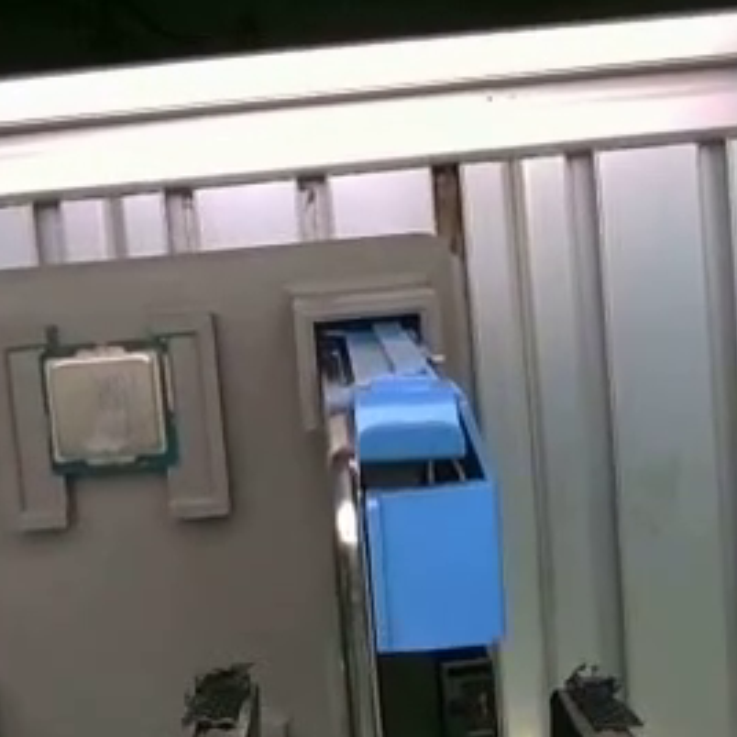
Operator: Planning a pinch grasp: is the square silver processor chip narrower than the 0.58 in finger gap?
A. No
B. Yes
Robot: A
